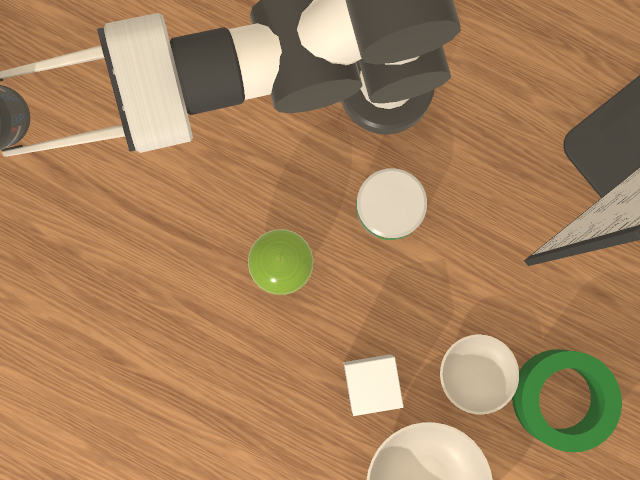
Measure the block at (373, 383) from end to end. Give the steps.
True span ≈ 6.0 cm
Edge pixels: (369, 358), (378, 411)
Apparent span = sqrt((378 - 369)^2 + (411 - 358)^2) = 54 px
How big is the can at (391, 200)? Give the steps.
True span ≈ 8.6 cm
Edge pixels: (391, 168), (391, 239)
Apparent span = 239 - 168 = 71 px
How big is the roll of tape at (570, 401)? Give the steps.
True span ≈ 12.1 cm
Edge pixels: (517, 387), (620, 414)
Apparent span = sqrt((620 - 517)^2 + (414 - 387)^2) = 106 px
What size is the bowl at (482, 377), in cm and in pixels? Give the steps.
True span ≈ 9.3 cm
Edge pixels: (451, 346), (507, 402)
Apparent span = sqrt((507 - 451)^2 + (402 - 346)^2) = 79 px
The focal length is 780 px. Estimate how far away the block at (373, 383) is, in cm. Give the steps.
Depth = focal length * true span / apparent span = 780 * 6.0 / 54 = 86.7 cm
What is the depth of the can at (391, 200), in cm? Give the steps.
Depth = focal length * true span / apparent span = 780 * 8.6 / 71 = 94.5 cm
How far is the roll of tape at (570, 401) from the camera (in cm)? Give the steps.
Depth = focal length * true span / apparent span = 780 * 12.1 / 106 = 89.0 cm
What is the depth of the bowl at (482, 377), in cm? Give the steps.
Depth = focal length * true span / apparent span = 780 * 9.3 / 79 = 91.8 cm
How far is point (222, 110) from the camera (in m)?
0.988
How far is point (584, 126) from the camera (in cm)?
97.5
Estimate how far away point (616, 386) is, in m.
0.908
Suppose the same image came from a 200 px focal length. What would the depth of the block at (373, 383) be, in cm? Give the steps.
Depth = focal length * true span / apparent span = 200 * 6.0 / 54 = 22.2 cm
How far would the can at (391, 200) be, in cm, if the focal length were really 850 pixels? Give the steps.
Depth = focal length * true span / apparent span = 850 * 8.6 / 71 = 103.0 cm
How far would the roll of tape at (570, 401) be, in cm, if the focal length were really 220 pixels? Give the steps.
Depth = focal length * true span / apparent span = 220 * 12.1 / 106 = 25.1 cm
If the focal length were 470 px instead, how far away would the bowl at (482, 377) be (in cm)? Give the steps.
Depth = focal length * true span / apparent span = 470 * 9.3 / 79 = 55.3 cm
